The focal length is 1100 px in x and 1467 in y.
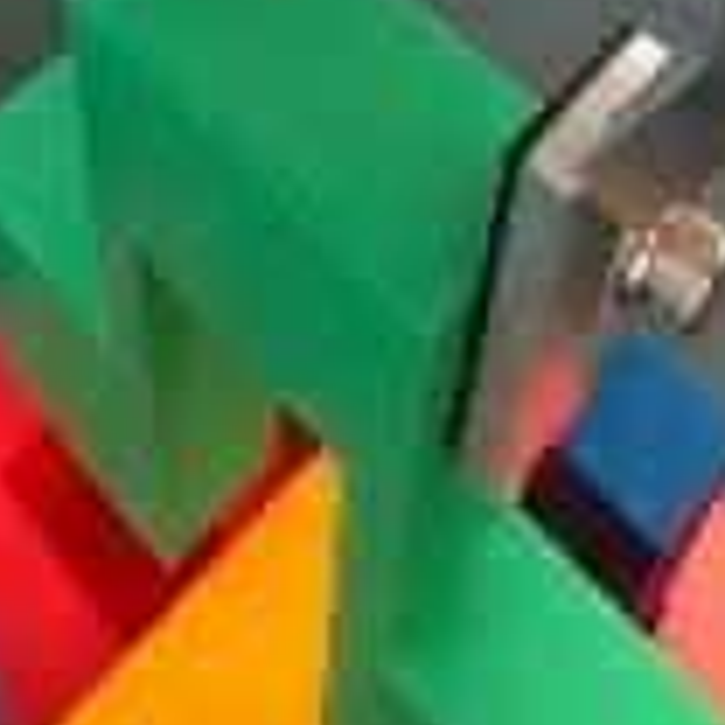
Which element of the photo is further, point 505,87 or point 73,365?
point 73,365

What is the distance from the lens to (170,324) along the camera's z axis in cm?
18.5

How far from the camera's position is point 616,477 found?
220 millimetres

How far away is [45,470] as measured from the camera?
0.285m

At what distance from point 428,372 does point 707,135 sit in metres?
0.037

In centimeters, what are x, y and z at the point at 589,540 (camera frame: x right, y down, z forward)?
(4.6, 2.7, 22.7)

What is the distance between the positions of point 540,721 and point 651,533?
0.185 ft

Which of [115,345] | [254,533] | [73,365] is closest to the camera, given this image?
[115,345]

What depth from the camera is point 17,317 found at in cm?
22.4

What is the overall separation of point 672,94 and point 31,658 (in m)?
0.190

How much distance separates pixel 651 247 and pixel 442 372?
28mm

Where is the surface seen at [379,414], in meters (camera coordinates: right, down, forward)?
(0.002, 0.005, 0.137)

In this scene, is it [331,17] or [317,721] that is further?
[317,721]

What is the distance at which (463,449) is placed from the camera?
0.464 ft

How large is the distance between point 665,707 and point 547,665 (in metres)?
0.018

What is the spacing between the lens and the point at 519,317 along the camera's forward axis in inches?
4.83

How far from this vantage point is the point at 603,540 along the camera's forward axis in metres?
0.224

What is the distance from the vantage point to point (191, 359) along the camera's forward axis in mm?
196

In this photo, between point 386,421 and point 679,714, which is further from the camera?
point 679,714

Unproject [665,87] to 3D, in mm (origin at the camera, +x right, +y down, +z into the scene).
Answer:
(28, -19, 107)

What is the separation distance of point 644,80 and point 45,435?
20.2 centimetres

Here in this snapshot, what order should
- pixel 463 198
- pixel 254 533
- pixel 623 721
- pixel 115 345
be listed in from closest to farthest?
pixel 463 198
pixel 623 721
pixel 115 345
pixel 254 533

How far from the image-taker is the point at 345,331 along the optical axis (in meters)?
0.135
